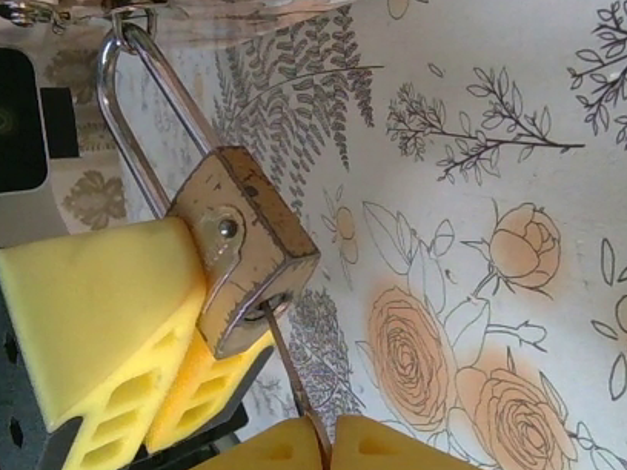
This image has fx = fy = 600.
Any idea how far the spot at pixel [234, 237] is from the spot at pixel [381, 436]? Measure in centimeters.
Just about 3.9cm.
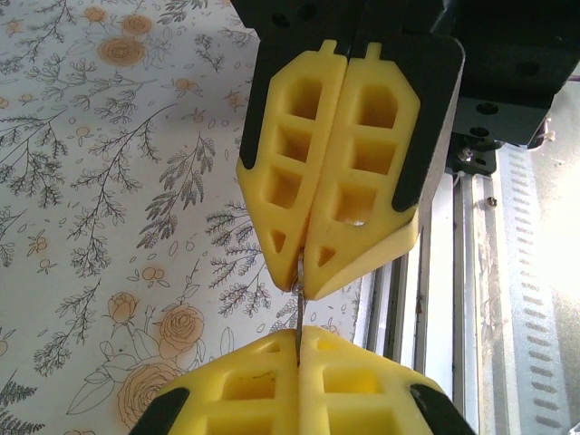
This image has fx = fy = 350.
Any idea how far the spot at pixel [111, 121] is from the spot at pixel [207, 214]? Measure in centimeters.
Just about 11.4cm.
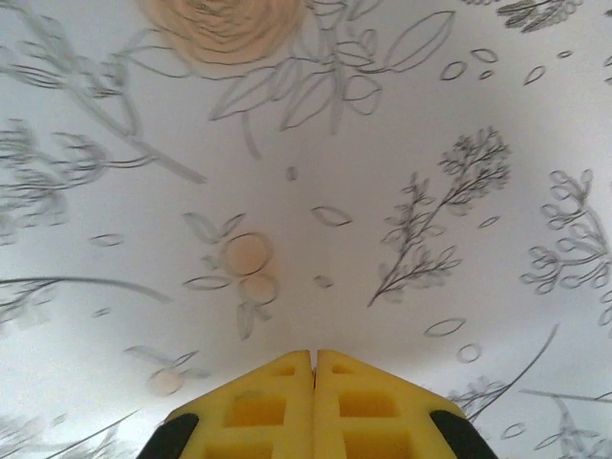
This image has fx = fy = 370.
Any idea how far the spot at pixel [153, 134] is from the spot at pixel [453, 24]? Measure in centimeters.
Just about 7.9cm.
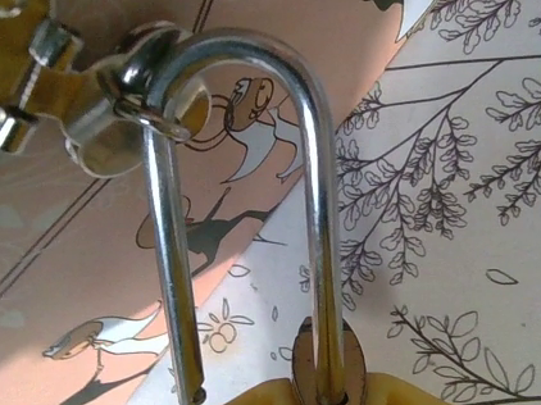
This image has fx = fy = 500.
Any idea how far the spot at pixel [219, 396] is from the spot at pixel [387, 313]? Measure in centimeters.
Just about 4.9cm.
